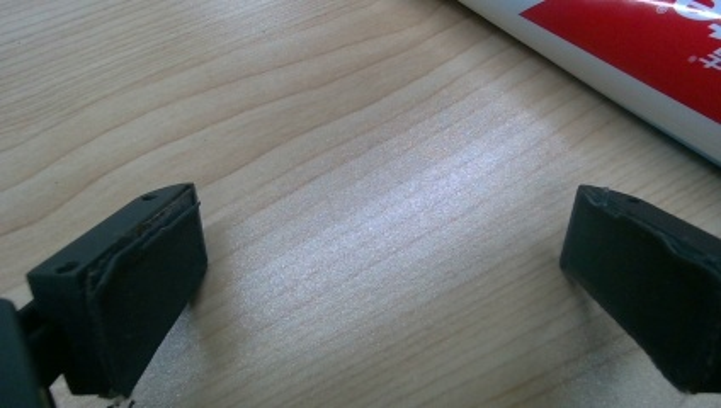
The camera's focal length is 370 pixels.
- How far is point (510,90) from where the picture was taken (metres)?
- 0.121 m.
- Report the depth value at point (274,386). Report lengths in metres.
- 0.085 m.
- Compare the depth of point (92,192) and point (177,250); which is closer to the camera?
- Point (177,250).
- I'm wondering how far point (274,386) is from point (510,90). Report lengths in metres.
- 0.112 m.
- What's the range from the camera to point (618,82) (metres)?
- 0.107 m.
- So how far away from us is point (635,175) in this picture (metres)?
- 0.110 m.
- I'm checking: point (266,99) further than 0.07 m from the camera?
- Yes.
